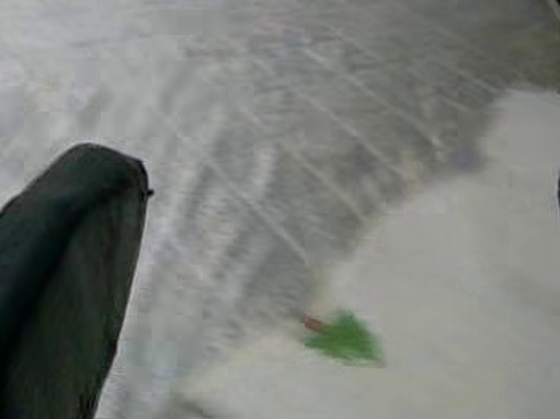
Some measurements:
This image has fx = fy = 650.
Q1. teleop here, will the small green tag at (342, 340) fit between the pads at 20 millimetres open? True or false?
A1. False.

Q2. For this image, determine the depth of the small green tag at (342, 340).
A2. 375 millimetres.

